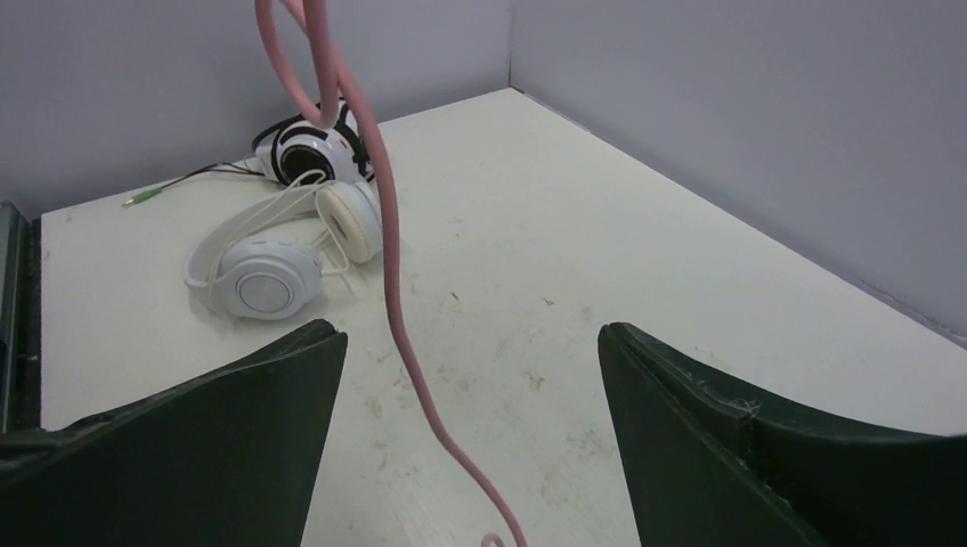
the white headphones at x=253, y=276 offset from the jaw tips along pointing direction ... 18.8 centimeters
